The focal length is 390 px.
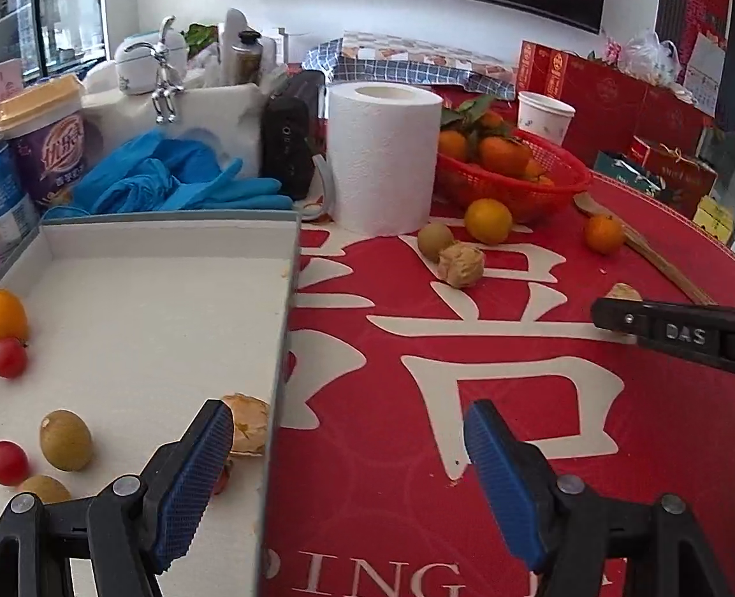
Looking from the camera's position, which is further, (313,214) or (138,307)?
(313,214)

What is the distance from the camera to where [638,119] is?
118.4cm

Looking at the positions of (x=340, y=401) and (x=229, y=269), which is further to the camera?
(x=229, y=269)

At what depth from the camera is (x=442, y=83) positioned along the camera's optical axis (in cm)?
138.8

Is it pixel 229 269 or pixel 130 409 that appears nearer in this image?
pixel 130 409

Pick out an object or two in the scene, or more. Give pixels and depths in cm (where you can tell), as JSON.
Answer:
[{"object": "white tray", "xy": [287, 316], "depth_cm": 16.9}, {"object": "husked cherry", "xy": [223, 478]}]

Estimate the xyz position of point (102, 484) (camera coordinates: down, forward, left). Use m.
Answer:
(0.081, 0.128, 0.114)

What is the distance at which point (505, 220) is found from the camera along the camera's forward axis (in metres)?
0.27

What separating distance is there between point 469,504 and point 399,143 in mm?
211

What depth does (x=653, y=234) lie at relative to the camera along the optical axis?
348 mm

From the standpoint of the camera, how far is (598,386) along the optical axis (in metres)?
0.19

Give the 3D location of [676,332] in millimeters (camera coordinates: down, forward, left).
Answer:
(13, 125, -128)

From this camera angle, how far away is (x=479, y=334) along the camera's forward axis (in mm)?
218

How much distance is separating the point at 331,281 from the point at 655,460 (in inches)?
8.76

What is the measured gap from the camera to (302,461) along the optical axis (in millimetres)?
155

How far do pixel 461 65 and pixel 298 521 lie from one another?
5.411ft

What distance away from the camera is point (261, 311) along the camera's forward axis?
21.6cm

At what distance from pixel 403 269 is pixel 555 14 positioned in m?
1.91
